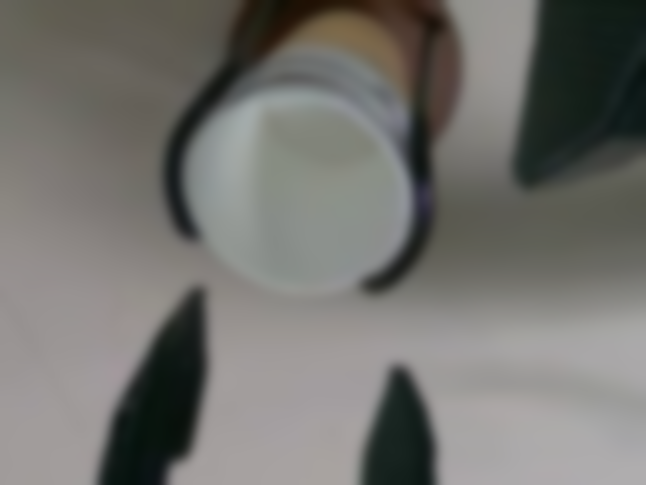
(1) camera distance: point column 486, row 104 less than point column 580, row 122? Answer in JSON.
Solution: {"value": false}
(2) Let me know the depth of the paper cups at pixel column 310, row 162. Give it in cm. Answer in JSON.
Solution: {"value_cm": 32.0}
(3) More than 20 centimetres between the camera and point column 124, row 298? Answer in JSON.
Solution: {"value": true}
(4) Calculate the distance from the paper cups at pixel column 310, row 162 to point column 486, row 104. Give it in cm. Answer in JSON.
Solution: {"value_cm": 9.1}
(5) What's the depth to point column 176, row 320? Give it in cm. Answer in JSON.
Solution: {"value_cm": 23.0}
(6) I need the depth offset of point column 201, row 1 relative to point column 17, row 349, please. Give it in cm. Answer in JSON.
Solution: {"value_cm": -12.7}
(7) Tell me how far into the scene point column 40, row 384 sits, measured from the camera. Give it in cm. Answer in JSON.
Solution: {"value_cm": 49.0}
